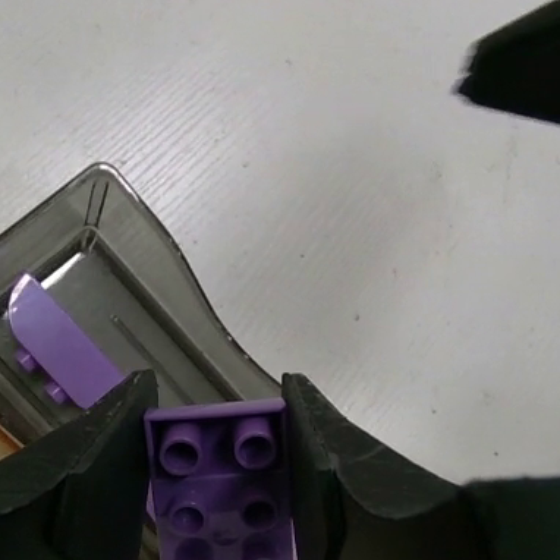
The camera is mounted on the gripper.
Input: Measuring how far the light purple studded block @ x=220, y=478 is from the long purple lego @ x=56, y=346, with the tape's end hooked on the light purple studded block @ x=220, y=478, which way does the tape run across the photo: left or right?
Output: left
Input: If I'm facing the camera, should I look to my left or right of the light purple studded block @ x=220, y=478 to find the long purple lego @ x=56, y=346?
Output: right
